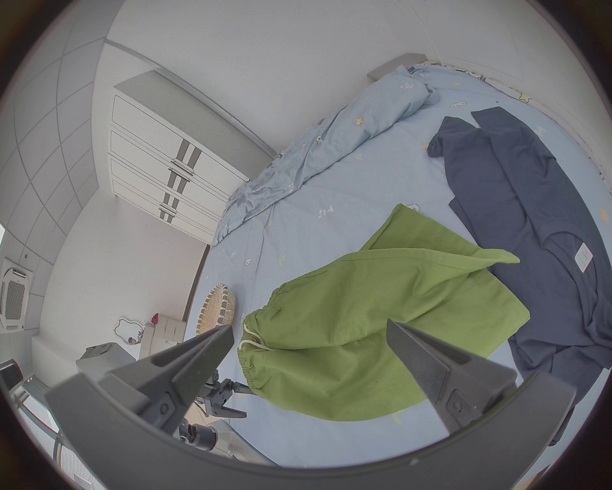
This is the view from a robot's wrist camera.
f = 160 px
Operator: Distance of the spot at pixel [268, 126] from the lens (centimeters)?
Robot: About 136.1 centimeters.
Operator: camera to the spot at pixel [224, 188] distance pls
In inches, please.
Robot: About 55.5 inches.
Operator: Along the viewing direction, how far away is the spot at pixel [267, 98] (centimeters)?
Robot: About 112.8 centimeters.
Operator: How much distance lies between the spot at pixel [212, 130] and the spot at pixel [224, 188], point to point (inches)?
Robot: About 20.8 inches.
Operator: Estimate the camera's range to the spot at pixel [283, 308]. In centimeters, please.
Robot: About 35.8 centimeters.
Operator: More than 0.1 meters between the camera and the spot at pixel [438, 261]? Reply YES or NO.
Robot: YES.
